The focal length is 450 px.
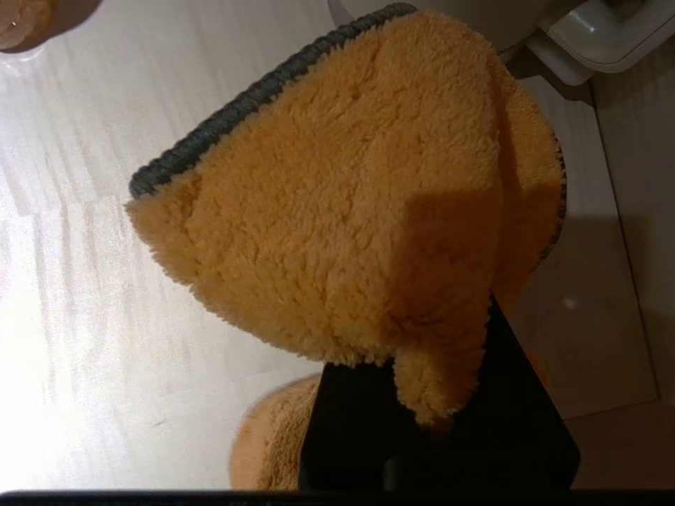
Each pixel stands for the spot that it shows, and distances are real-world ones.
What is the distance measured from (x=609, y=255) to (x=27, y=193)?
0.378 metres

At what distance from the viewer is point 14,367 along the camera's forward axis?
31.4 centimetres

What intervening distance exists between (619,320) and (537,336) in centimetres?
5.2

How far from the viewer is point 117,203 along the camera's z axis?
1.014 feet

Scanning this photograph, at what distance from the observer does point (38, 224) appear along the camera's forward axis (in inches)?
12.37

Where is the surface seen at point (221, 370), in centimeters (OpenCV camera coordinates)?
(-7.4, 7.6, 30.0)

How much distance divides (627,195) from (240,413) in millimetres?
269

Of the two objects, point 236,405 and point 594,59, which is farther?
point 236,405

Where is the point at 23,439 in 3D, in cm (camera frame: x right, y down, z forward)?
(-20.3, 12.2, 31.2)

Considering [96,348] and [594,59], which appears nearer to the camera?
[594,59]

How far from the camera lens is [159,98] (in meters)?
0.308

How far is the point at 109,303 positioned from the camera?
0.308 m

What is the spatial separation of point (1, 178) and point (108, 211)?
75mm

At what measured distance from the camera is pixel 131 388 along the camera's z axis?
12.03 inches

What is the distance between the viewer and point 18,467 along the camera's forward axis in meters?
0.312

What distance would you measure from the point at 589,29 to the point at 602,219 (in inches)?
4.61

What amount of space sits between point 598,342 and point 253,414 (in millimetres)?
224

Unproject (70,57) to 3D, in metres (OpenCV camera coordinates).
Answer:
(-0.175, -0.129, 0.315)

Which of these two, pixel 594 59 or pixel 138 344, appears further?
pixel 138 344

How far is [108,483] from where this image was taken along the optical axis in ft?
1.001

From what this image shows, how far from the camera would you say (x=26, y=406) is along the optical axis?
0.312 meters
